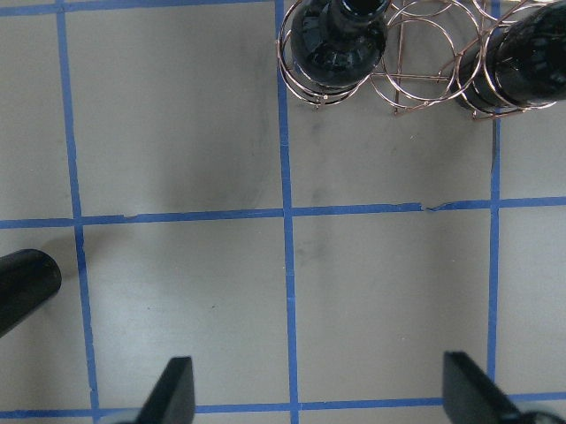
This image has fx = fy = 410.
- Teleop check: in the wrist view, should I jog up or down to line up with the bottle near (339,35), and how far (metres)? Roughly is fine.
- A correction of 0.16 m up.
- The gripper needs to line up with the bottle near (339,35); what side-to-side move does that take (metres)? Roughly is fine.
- Maybe 0.02 m to the right.
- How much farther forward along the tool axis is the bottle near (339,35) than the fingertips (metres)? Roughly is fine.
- About 0.12 m along the axis.
